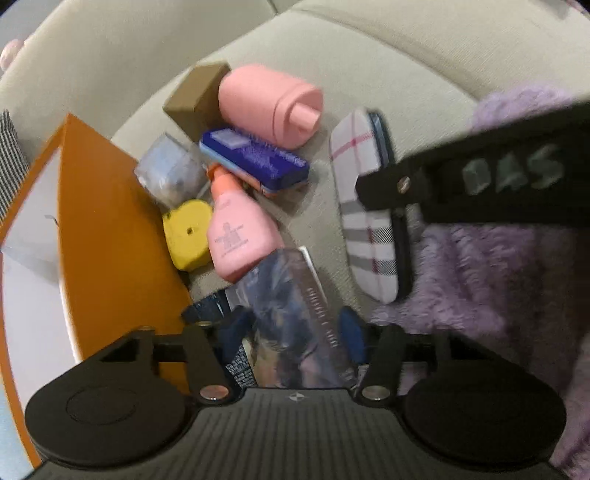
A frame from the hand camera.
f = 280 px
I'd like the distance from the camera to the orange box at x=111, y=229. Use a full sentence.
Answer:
From the viewpoint of this photo, the orange box at x=111, y=229 is 5.6 inches away.
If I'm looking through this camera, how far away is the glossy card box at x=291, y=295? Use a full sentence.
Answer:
The picture puts the glossy card box at x=291, y=295 at a depth of 4.8 inches.
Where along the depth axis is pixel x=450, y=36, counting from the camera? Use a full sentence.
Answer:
Relative to the camera, pixel x=450, y=36 sits at a depth of 7.5 inches.
